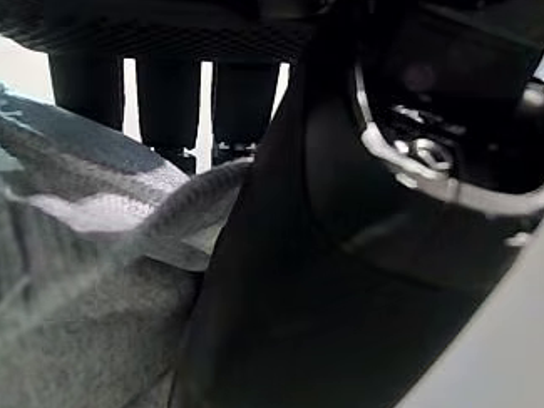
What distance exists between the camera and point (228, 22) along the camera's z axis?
0.216 ft

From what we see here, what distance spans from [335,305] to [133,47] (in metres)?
0.05

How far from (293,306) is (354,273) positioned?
10 mm

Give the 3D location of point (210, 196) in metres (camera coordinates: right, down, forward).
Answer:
(-0.011, -0.001, 0.089)

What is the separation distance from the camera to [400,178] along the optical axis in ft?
0.17

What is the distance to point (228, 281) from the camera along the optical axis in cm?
7.4

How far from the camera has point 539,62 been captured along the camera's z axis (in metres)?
0.06

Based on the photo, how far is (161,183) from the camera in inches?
4.11

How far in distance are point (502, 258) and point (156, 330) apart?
6.2cm

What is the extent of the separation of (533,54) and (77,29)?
0.06 m

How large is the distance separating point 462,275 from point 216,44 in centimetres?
4.7

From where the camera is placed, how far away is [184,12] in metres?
0.06

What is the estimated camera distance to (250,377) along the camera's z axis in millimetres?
78

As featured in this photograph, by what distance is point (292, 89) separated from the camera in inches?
2.43

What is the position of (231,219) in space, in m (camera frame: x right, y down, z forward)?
(-0.006, 0.002, 0.075)

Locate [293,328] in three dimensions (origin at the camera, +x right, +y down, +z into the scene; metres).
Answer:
(0.003, 0.016, 0.070)

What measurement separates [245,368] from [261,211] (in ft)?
0.08

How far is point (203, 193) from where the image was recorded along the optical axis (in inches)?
3.48
